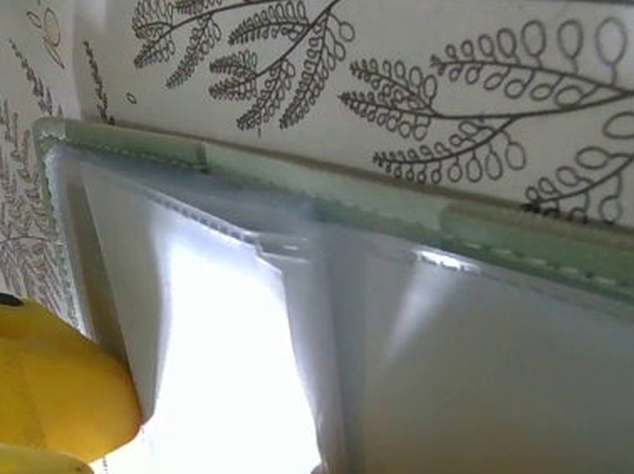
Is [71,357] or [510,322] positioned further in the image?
[71,357]

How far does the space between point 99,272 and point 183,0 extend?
0.063m

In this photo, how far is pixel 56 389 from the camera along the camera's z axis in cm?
12.0

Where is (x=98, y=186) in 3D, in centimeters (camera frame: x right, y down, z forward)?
(-4.1, -0.9, 12.0)

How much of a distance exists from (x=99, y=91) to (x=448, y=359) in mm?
86

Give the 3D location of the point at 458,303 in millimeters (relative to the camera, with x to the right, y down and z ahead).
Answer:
(14, 7, 66)

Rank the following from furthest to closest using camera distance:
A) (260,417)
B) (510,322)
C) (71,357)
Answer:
(71,357) → (260,417) → (510,322)

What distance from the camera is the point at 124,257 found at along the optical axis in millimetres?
120

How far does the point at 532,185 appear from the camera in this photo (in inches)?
2.35

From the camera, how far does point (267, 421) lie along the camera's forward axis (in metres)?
0.098

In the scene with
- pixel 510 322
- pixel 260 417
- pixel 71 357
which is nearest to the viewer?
pixel 510 322

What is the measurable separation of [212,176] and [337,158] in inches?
1.03

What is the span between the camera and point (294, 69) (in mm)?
79

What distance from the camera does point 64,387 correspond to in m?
0.120

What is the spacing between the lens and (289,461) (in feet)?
0.316

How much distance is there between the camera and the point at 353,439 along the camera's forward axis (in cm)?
8.4

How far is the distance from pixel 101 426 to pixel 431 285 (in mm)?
86

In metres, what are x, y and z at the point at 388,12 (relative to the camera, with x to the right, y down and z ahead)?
(0.007, -0.022, 0.067)

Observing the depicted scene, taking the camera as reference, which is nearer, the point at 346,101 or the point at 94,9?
the point at 346,101

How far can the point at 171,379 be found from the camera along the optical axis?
0.393ft

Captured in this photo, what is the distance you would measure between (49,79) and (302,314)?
0.090m

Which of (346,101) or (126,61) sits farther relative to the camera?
(126,61)
